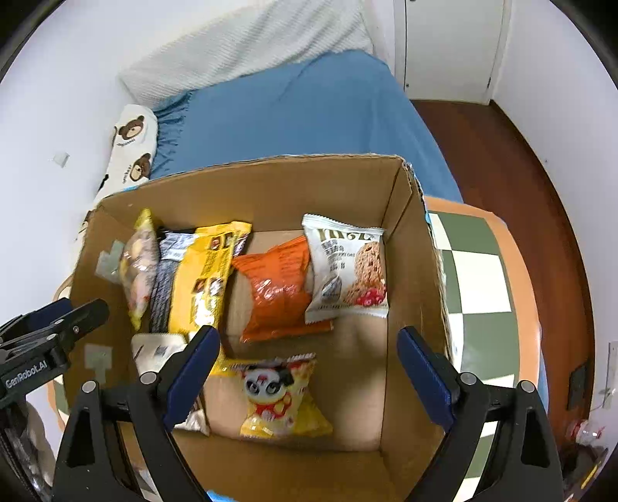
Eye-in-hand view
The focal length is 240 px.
- measured depth of the open cardboard box located at x=270, y=185: 19.6 cm
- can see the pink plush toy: no
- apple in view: no
- estimated depth of pixel x=212, y=78: 100.6 cm
- the panda pack depth value: 17.0 cm
- can see the orange pack: yes
- pixel x=372, y=66 to pixel x=203, y=393 straight line: 133.9 cm
